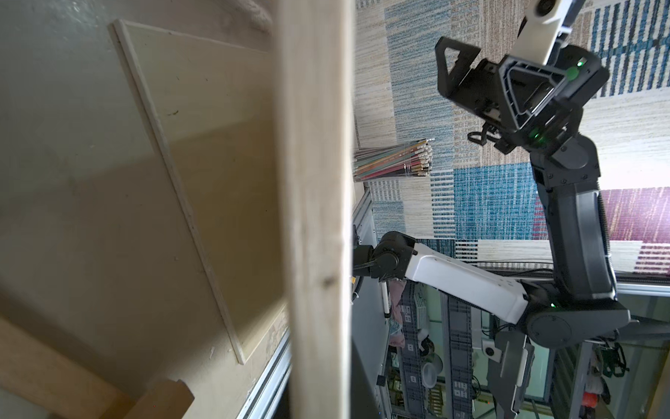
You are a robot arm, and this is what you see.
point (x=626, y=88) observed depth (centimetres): 51.3
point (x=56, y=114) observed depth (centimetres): 14.1
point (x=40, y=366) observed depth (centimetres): 12.1
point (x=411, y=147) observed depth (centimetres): 57.0
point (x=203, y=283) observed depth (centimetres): 22.5
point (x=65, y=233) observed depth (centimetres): 14.3
